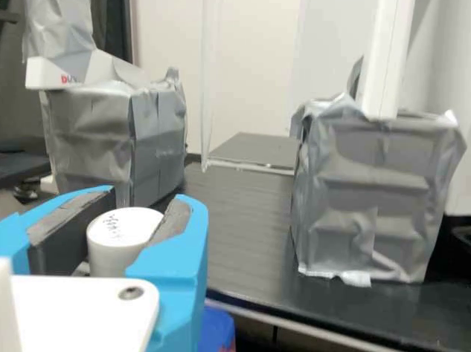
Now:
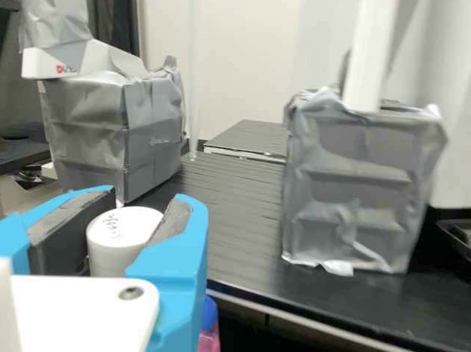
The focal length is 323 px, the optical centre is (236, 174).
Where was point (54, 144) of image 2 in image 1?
[56, 156]
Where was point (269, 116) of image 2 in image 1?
[267, 129]
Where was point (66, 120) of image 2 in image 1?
[70, 131]
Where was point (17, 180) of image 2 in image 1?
[14, 195]
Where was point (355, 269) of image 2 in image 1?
[372, 279]
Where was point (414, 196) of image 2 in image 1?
[433, 203]
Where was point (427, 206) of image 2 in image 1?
[442, 214]
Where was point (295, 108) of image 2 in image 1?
[308, 115]
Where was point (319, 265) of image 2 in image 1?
[336, 276]
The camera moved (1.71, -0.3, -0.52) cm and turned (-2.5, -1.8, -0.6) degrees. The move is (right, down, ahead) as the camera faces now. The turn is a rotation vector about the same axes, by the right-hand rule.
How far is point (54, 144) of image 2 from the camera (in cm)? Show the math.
Match in image 1: (56, 156)
Lens distortion: small
With the camera's turn undone = (56, 156) rotated by (2.5, 1.8, 0.6) degrees = (69, 140)
Parallax in x = 69 - 54 = 15 px
Pixels from centre = 69 - 236 = -167 px
Depth = (focal length * move right - pixels from centre * move ahead) / parallax = (323 * 1.71 - (-167) * (-0.52)) / 15 = (552.33 - 86.84) / 15 = 465.49 / 15 = 31.0 cm
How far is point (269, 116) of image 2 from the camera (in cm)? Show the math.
Match in image 1: (267, 129)
Lens distortion: small
With the camera's turn undone = (267, 129) rotated by (2.5, 1.8, 0.6) degrees = (278, 115)
Parallax in x = 278 - 269 = 9 px, too small to triangulate
Depth by eye ~ 106.9 cm
